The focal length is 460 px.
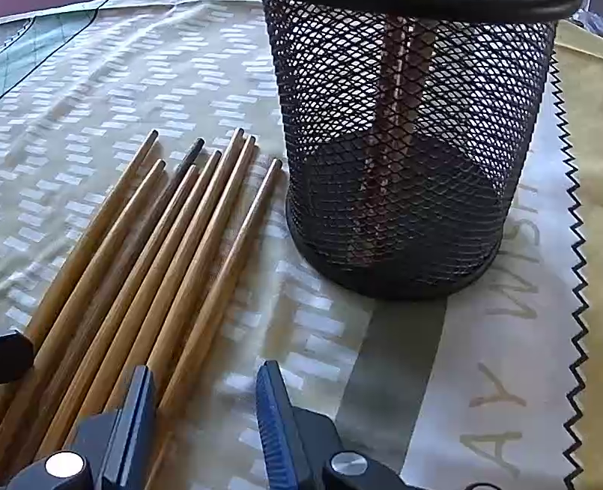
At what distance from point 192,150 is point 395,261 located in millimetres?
106

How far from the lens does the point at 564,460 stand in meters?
0.105

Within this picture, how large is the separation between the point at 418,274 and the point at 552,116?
136 millimetres

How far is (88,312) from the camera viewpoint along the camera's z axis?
14.5 centimetres

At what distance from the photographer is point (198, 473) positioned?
0.112m

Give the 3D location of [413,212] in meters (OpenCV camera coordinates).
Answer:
(0.030, -0.009, 0.119)

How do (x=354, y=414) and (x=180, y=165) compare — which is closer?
(x=354, y=414)

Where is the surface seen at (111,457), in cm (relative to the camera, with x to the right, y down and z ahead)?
(-3.4, 4.0, 7.4)

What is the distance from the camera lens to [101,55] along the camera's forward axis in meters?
0.276

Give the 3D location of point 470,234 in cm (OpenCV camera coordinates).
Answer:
(5.0, -0.3, 12.9)

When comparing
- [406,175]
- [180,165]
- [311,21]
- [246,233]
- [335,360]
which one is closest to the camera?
[311,21]

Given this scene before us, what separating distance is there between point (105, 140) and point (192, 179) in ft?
0.213

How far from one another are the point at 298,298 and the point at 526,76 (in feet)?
0.311

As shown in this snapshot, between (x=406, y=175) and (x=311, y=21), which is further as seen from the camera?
(x=406, y=175)

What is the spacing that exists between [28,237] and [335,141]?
14.0cm

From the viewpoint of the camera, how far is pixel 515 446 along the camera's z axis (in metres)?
0.110

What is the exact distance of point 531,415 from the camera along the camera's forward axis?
11.6 centimetres

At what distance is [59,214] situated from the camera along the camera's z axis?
18.0 centimetres

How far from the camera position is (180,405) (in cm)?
12.3

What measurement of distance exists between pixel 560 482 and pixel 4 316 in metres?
0.196

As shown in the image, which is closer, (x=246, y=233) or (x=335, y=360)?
(x=335, y=360)

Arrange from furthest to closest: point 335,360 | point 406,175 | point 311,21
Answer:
point 335,360, point 406,175, point 311,21

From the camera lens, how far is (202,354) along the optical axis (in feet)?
0.435
